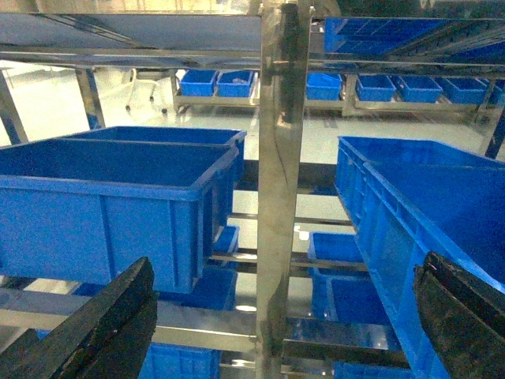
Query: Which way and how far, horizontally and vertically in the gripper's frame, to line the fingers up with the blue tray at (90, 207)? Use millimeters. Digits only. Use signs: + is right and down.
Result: -241, 165
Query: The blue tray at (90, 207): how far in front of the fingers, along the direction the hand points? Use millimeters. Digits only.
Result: 297
